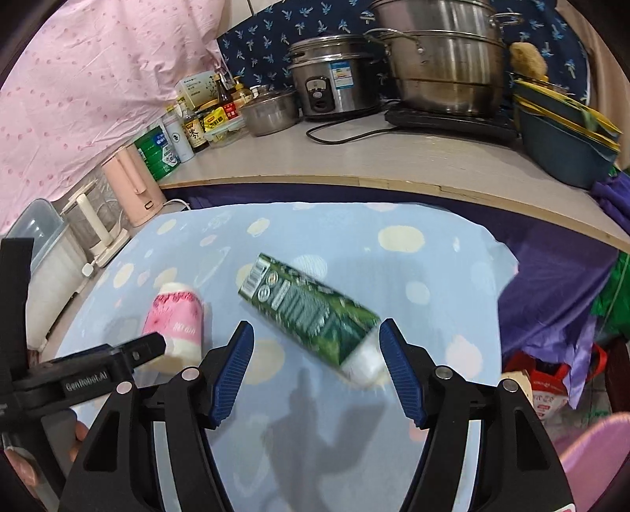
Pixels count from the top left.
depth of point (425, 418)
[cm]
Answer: 6.0cm
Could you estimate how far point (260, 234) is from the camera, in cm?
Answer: 32.4cm
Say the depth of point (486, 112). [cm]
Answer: 34.0cm
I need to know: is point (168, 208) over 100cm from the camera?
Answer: nope
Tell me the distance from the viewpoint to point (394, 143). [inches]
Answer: 15.4in
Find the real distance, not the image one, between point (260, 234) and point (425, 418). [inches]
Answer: 11.8in
